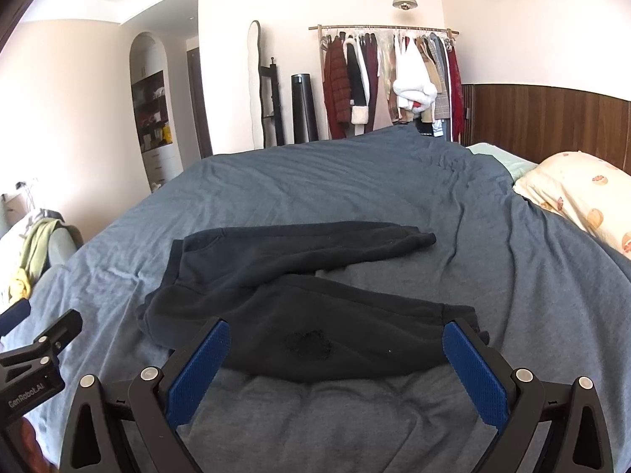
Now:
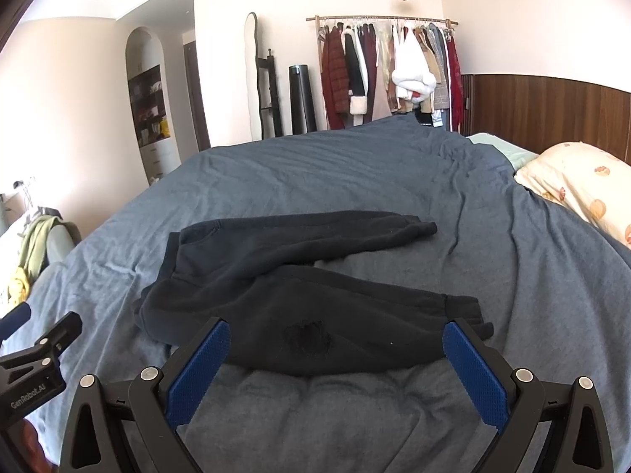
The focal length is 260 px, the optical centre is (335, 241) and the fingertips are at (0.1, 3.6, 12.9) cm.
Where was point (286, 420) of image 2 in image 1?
[287, 423]
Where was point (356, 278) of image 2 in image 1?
[356, 287]
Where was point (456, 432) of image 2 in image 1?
[451, 437]
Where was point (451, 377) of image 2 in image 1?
[447, 384]
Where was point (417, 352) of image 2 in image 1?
[414, 360]
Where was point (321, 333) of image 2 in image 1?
[322, 341]
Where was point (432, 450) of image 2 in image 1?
[429, 454]
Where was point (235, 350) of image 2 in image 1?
[237, 355]
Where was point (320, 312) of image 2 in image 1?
[321, 321]
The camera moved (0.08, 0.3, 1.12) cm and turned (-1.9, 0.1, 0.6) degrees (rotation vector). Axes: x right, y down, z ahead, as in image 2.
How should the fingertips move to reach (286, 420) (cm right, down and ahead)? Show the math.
Same point in image 1: (287, 423)
Lens distortion: too large to triangulate
Estimated depth ≈ 20.9 cm
Right of the camera ≈ -4.8 cm
Down from the camera ≈ 17.6 cm
Offset = (right, down, depth) - fingertips = (-4.8, 17.6, 20.9) - (0.1, 3.6, 12.9) = (-4.9, 14.0, 8.0) cm
If I closed now, would that point be between the fingertips? no
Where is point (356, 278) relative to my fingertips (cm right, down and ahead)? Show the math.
Same point in image 1: (356, 287)
Lens distortion: small
With the camera's turn undone = (356, 287) rotated by (1.9, -0.1, -0.6) degrees = (356, 278)
Parallax in x = 356 - 356 = 0 px, too small to triangulate
Estimated depth ≈ 36.7 cm
Right of the camera = (x - centre x) × depth / focal length = (356 - 335) × 36.7 / 260 = 3.0 cm
Down from the camera = (y - centre y) × depth / focal length = (278 - 241) × 36.7 / 260 = 5.2 cm
Offset = (right, down, depth) - fingertips = (3.0, 5.2, 36.7) - (0.1, 3.6, 12.9) = (2.9, 1.6, 23.8) cm
If I closed now, would that point be between the fingertips? no
